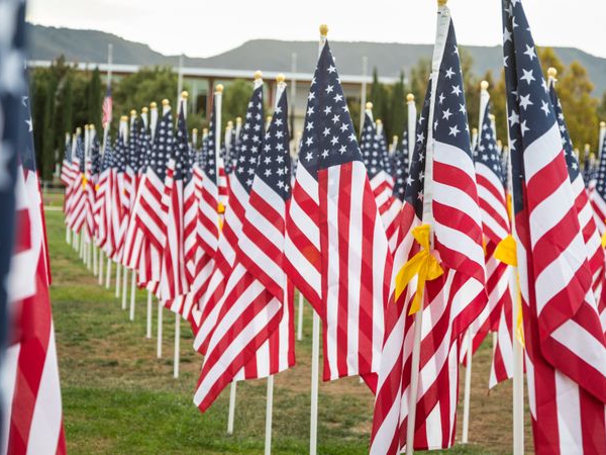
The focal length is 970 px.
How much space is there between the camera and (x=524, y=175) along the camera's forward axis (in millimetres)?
4478

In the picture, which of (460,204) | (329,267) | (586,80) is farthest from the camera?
(586,80)

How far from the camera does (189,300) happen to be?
11960 millimetres

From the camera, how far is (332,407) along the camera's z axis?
1102 centimetres

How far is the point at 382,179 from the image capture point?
15558 mm

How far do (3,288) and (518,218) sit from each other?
10.5ft

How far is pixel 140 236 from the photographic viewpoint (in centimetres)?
1380

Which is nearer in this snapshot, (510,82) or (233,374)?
(510,82)

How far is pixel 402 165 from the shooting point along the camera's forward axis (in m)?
15.2

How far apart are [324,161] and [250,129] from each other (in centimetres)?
217

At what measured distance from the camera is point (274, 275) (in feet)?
24.6

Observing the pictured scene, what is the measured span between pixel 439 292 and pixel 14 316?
3.10 meters

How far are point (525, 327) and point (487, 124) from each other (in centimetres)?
533

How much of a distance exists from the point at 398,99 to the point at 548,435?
6073 centimetres

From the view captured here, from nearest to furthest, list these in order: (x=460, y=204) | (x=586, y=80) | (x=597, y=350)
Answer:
(x=597, y=350) < (x=460, y=204) < (x=586, y=80)

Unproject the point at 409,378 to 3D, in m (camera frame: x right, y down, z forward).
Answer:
(0.61, 0.87, 5.55)

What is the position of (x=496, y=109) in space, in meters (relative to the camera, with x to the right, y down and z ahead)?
(11.18, -6.80, 55.86)

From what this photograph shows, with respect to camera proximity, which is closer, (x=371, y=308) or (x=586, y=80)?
(x=371, y=308)

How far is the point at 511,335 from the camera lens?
8958 millimetres

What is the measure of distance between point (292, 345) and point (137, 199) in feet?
20.4

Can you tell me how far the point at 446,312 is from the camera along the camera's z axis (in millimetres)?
5609

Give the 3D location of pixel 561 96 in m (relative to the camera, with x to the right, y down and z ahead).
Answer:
(15.33, -7.77, 57.38)

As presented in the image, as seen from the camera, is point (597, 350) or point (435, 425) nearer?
point (597, 350)
